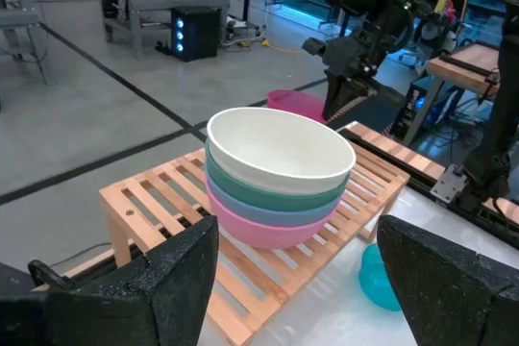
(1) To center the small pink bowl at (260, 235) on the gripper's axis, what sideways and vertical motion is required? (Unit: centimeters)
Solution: 2.1 centimeters to the left, 10.1 centimeters down
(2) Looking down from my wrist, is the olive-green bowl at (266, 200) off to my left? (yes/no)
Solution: yes
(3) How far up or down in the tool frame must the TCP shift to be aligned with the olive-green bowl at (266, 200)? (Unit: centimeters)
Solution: 5.6 centimeters down
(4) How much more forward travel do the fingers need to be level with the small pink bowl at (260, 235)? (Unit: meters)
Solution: 0.167 meters
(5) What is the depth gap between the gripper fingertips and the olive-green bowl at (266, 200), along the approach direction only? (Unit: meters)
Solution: 0.150 meters
